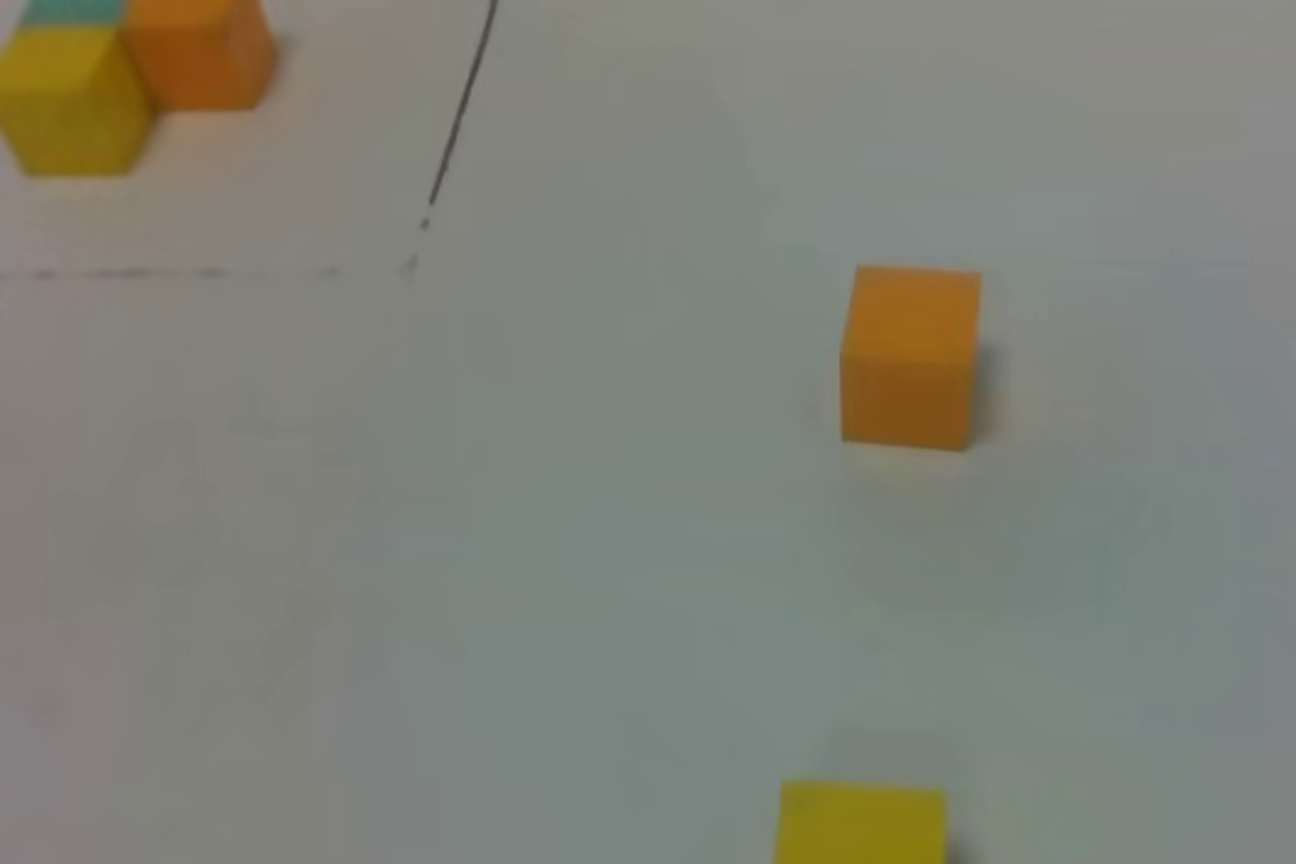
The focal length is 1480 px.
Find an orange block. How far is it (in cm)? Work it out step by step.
Location: (911, 357)
Endpoints: (901, 446), (916, 268)
Apparent size = √((916 − 901)² + (446 − 268)²) = 179 px
True size ≈ 4.6 cm
Distance = focal length × true size / apparent size = 1480 × 4.6 / 179 = 38.0 cm
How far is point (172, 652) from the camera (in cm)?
35.9
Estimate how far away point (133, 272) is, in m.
0.439
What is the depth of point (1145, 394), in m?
0.408
